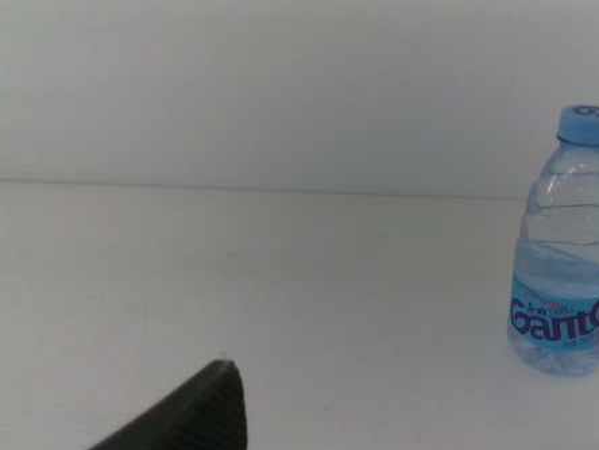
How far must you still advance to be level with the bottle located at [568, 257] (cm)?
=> 23.0 centimetres.
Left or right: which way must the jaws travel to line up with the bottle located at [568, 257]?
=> Right.
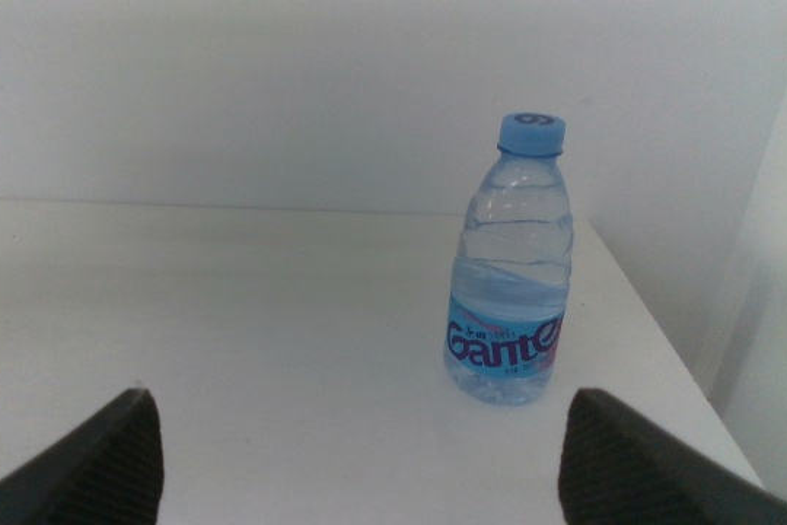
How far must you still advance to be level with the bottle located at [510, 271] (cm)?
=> 23.1 centimetres.
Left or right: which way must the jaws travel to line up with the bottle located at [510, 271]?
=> Right.
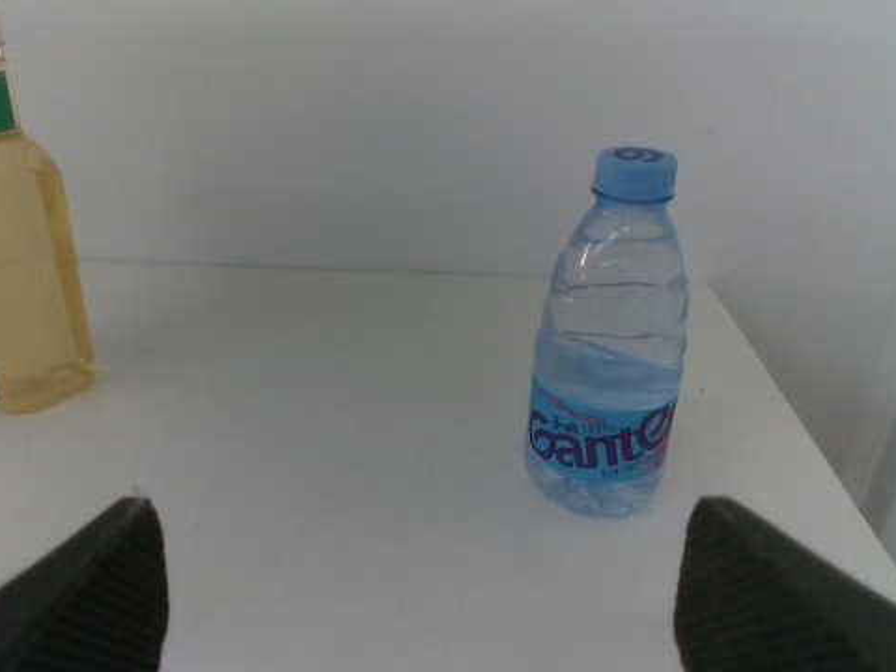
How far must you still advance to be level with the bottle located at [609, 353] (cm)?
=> 23.1 centimetres.
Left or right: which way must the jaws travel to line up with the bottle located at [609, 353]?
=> Right.
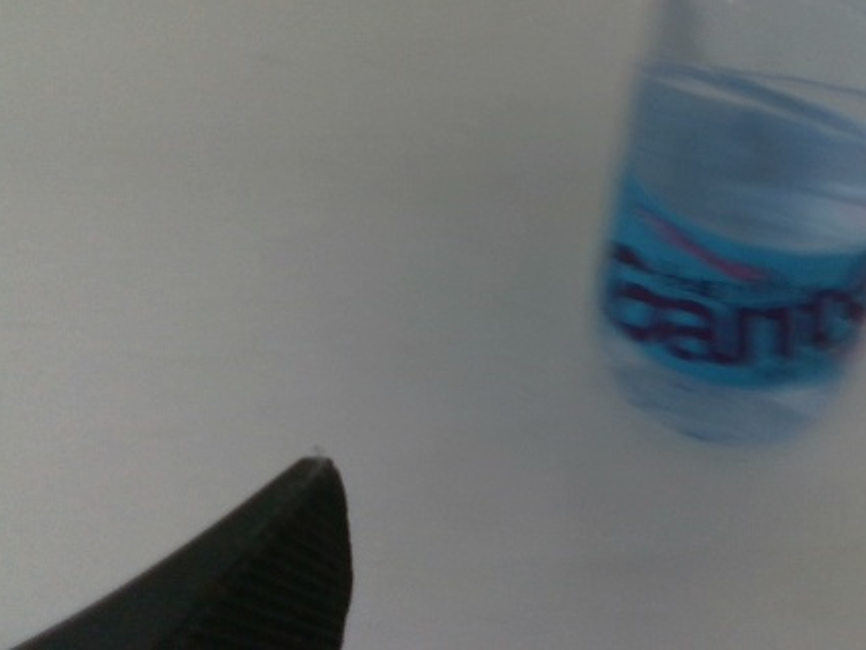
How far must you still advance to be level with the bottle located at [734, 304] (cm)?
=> 7.5 centimetres.
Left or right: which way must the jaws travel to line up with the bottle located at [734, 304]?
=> Right.
